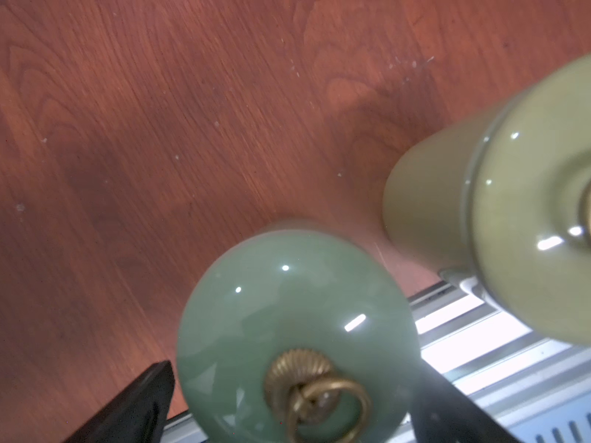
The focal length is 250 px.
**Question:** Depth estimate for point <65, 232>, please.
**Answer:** 16.2 cm

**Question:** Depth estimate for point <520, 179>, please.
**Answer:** 6.8 cm

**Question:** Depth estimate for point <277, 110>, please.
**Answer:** 15.4 cm

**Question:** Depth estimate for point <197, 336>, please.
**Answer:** 7.2 cm

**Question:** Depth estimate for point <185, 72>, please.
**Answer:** 15.2 cm

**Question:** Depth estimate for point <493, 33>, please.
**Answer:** 14.8 cm

